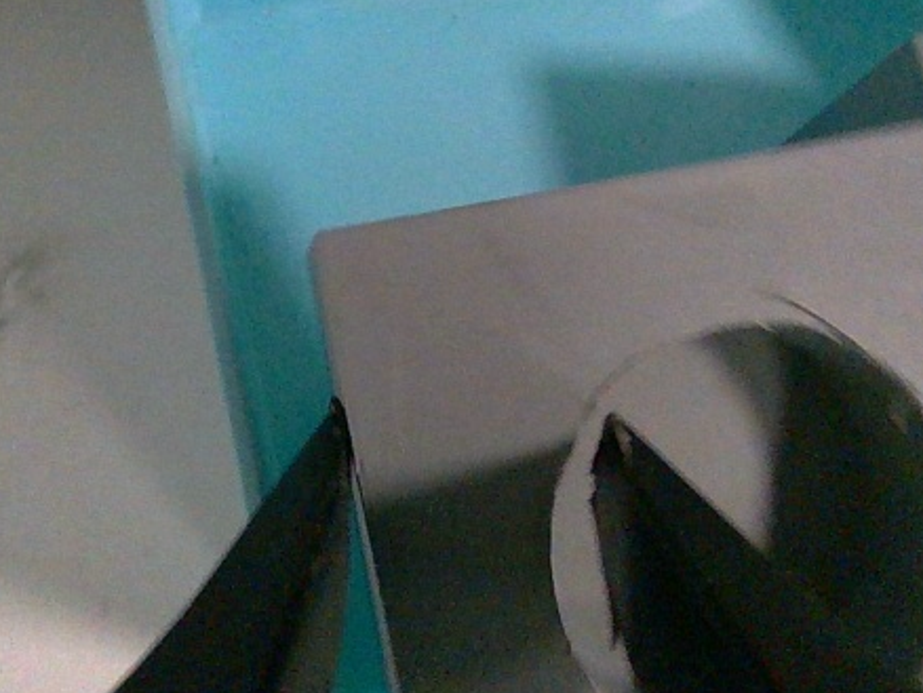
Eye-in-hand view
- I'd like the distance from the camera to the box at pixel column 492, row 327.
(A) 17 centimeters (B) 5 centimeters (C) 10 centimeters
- C
